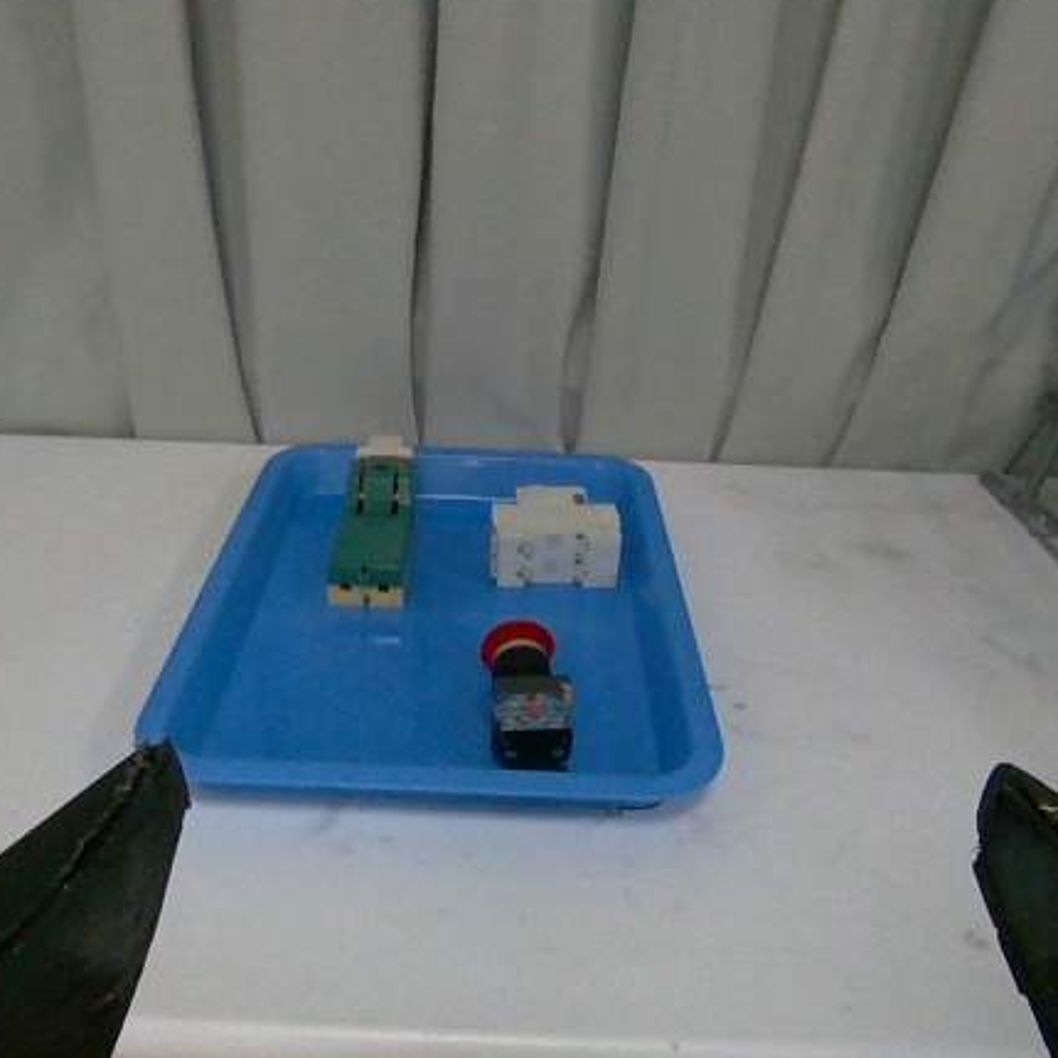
grip width for the white blocky component near <552, 535> = 7.8 centimetres
more distant of the white blocky component near <552, 535> / the blue tray = the white blocky component
